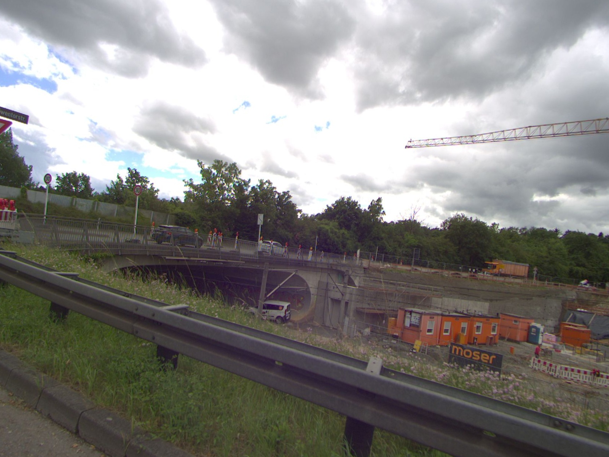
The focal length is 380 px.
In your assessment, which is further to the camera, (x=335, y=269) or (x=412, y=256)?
(x=412, y=256)

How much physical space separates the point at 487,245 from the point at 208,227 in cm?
5466

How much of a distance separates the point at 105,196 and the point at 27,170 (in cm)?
1536

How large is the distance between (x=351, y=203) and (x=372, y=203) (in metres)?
6.12

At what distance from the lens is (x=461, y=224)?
75.9 metres

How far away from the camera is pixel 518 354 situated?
37096 mm

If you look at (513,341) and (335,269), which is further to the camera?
(513,341)

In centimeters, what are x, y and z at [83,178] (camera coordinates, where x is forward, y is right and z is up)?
(7281, -4286, 926)

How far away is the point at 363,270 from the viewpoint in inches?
1711

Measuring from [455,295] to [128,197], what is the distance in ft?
145

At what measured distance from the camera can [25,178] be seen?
1856 inches

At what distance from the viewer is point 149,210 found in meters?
42.7

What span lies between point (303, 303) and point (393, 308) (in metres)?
9.50

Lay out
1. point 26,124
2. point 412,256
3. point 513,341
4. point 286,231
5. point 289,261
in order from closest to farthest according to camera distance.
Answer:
point 26,124 < point 289,261 < point 513,341 < point 286,231 < point 412,256

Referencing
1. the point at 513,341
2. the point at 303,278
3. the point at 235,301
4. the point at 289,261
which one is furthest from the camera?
the point at 513,341

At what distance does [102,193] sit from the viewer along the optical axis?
48.7m

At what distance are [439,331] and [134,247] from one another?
2641cm

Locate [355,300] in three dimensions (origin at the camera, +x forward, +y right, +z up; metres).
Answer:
(36.55, 4.95, -6.79)

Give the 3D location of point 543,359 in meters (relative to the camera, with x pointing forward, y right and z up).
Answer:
(36.33, 23.19, -12.21)

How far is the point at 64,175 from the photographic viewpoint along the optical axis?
2780 inches

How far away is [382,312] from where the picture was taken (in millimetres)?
36154

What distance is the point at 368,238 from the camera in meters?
65.5

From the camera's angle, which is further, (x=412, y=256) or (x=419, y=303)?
(x=412, y=256)
